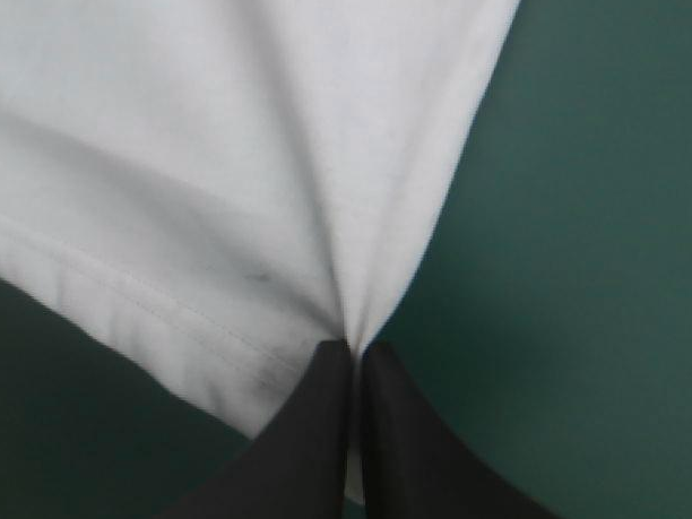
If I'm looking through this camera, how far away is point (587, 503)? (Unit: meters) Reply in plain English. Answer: Looks like 0.177 m.
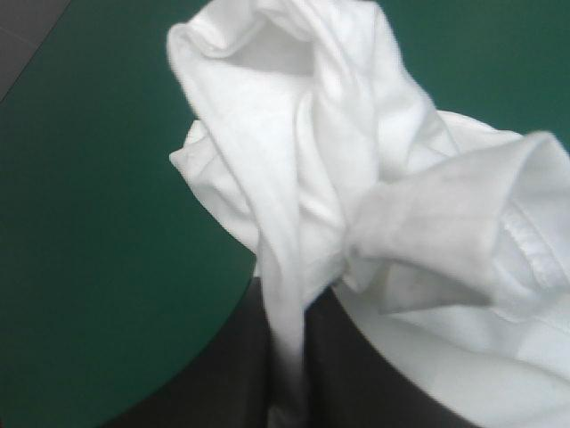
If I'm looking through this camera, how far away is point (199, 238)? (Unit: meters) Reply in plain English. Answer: Looks like 0.332 m.
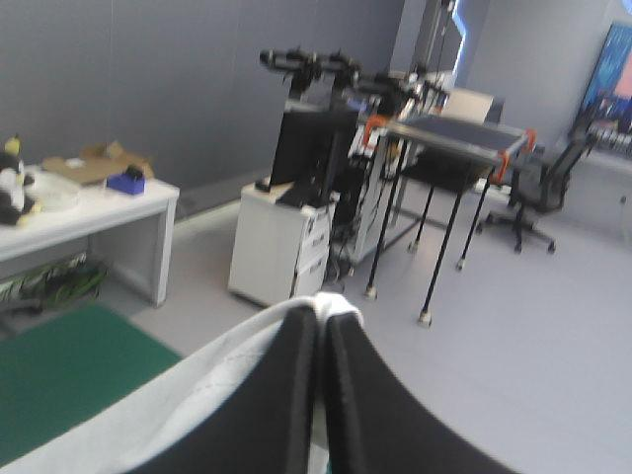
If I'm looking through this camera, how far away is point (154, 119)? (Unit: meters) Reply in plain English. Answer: Looks like 2.983 m.
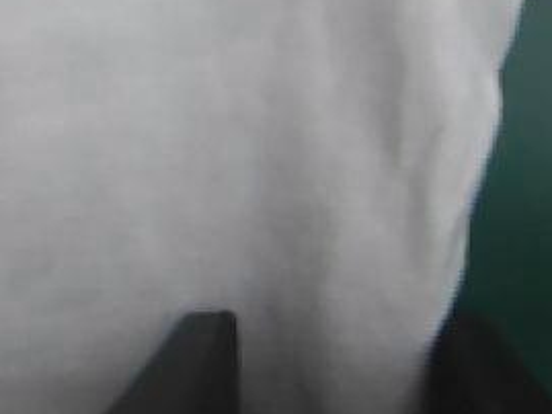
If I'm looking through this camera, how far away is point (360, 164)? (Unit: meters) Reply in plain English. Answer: Looks like 0.122 m.
